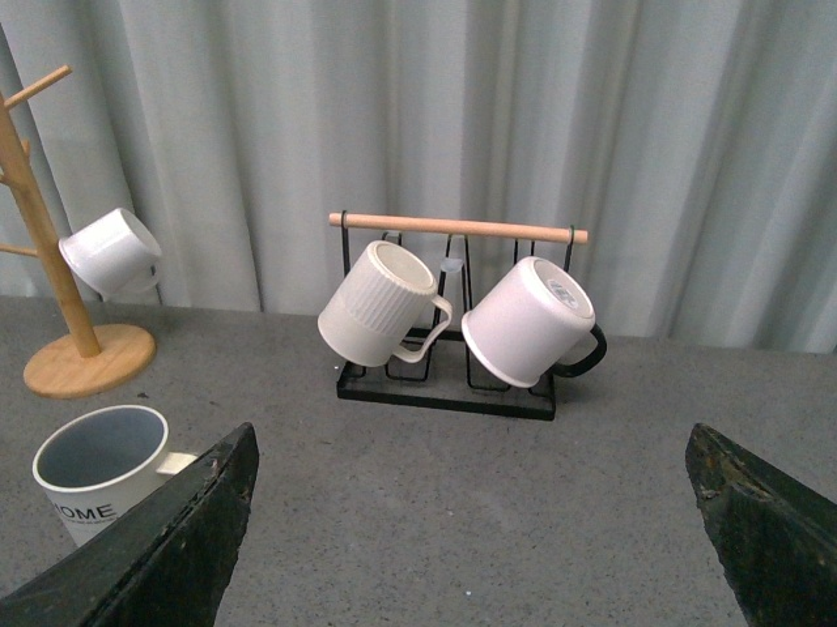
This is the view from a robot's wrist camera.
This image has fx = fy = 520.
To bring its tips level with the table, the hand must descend 0.280 metres.
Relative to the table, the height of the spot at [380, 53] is 0.318 metres.
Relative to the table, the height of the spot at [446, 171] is 0.200 metres.
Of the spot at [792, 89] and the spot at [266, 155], the spot at [266, 155] is lower.
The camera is 0.350 metres above the table.
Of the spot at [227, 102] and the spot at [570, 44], the spot at [227, 102] is lower.
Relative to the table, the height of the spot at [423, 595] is 0.000 metres.
